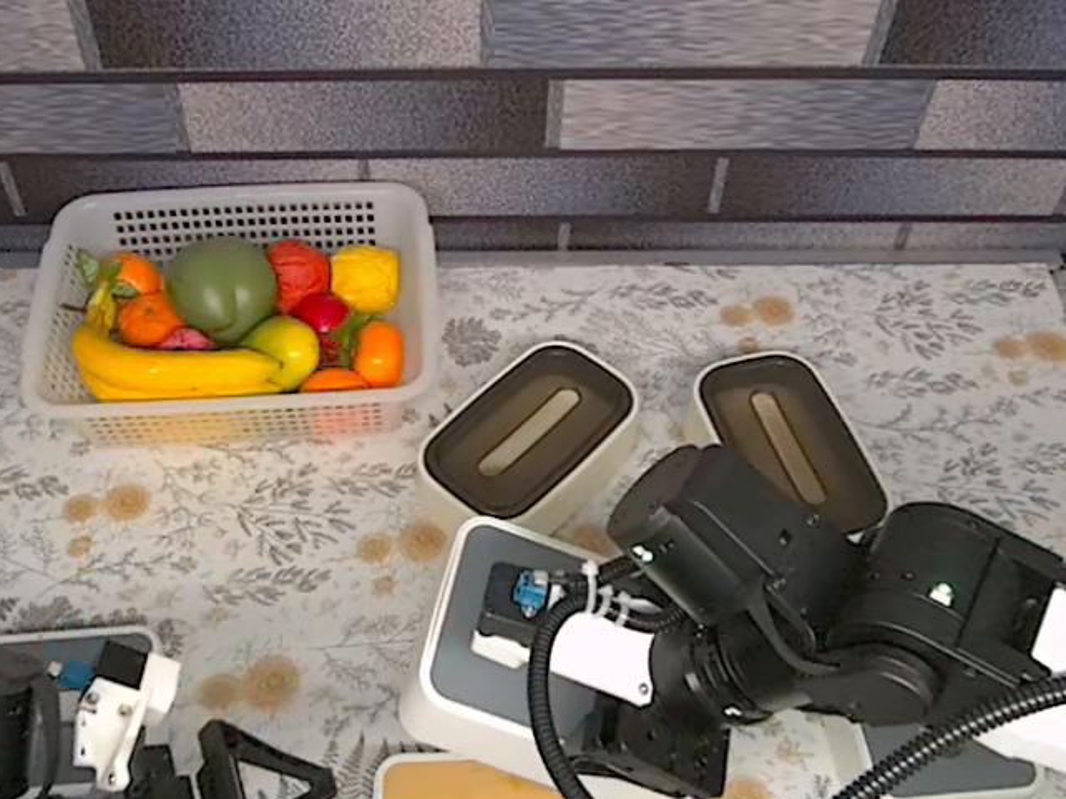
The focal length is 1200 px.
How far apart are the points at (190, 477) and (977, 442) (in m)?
0.711
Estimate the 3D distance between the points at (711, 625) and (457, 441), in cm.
51.8
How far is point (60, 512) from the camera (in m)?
1.052
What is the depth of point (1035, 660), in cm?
44.7
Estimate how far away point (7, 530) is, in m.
1.035
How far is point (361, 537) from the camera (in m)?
1.029
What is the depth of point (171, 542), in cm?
102.6
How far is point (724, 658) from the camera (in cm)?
54.8
